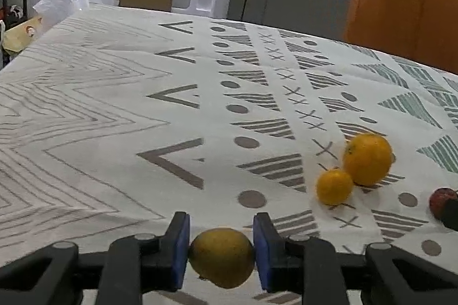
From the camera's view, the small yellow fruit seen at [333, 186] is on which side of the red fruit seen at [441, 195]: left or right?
left
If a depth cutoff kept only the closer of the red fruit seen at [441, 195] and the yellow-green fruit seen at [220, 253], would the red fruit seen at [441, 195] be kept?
no
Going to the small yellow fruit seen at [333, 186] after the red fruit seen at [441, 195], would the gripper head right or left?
left
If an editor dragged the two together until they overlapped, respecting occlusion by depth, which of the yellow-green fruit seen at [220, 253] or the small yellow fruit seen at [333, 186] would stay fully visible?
the yellow-green fruit
